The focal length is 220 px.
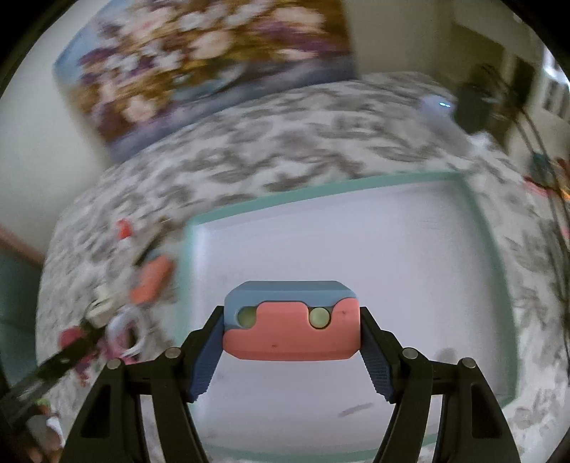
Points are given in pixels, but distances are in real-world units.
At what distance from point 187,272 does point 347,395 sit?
0.184 m

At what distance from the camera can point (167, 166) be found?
0.324m

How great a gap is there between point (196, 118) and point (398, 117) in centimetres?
37.9

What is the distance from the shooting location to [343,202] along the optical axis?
21.0 cm

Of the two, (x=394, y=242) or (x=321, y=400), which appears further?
(x=394, y=242)

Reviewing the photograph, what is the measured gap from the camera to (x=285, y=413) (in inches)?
5.87

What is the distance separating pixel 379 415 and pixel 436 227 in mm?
181

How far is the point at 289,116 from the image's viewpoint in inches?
11.62

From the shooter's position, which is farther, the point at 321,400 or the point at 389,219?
the point at 389,219

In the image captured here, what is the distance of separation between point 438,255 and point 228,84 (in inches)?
17.08

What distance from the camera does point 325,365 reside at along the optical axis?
0.160 m

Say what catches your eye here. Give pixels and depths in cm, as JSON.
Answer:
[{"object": "blue-and-coral block", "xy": [289, 320], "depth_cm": 10.1}]

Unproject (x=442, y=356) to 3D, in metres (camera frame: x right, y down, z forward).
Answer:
(0.131, 0.089, 0.136)

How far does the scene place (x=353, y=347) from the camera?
0.094m

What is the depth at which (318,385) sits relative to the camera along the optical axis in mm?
154

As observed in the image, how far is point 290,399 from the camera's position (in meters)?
0.153

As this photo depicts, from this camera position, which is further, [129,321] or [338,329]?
[129,321]

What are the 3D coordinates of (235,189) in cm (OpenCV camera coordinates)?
(-6.5, -7.5, 25.6)
